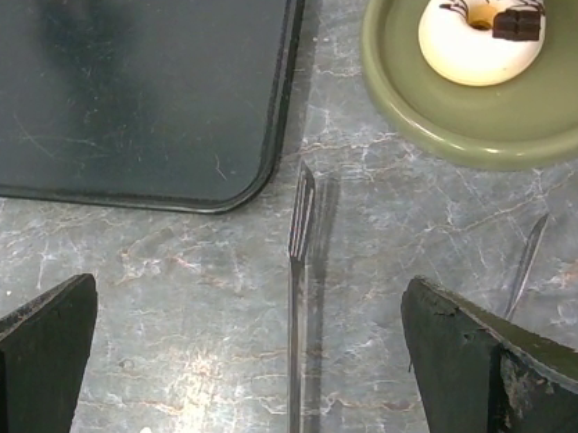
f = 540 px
- the surface at 225,257 distance from viewpoint: 33.1 centimetres
- Euclidean the surface at 458,118–the surface at 537,330: 12.4 centimetres
- the surface at 176,240/the surface at 537,330 closer to camera: The surface at 537,330
